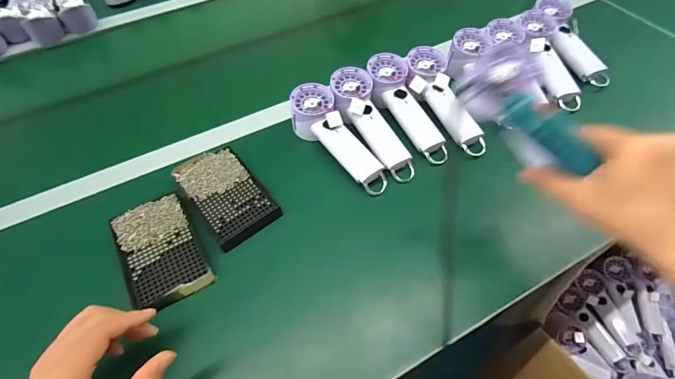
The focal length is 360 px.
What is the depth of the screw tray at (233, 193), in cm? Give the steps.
Edge pixels: (198, 155), (255, 233)
Real size ≈ 13.0 cm
Size in pixels = √((255 - 198)² + (233 - 155)²) = 97 px
Distance from the camera = focal length · real size / size in pixels = 360 · 13.0 / 97 = 48.2 cm
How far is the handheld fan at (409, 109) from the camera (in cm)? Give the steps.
Edge pixels: (377, 53), (434, 164)
Real size ≈ 19.0 cm
Size in pixels = √((434 - 377)² + (164 - 53)²) = 125 px
Distance from the camera = focal length · real size / size in pixels = 360 · 19.0 / 125 = 54.7 cm
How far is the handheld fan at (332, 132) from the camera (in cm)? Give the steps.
Edge pixels: (299, 85), (376, 196)
Real size ≈ 19.2 cm
Size in pixels = √((376 - 299)² + (196 - 85)²) = 135 px
Distance from the camera = focal length · real size / size in pixels = 360 · 19.2 / 135 = 51.2 cm
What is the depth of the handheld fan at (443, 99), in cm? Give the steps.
Edge pixels: (418, 46), (474, 157)
Real size ≈ 18.9 cm
Size in pixels = √((474 - 418)² + (157 - 46)²) = 124 px
Distance from the camera = focal length · real size / size in pixels = 360 · 18.9 / 124 = 54.9 cm
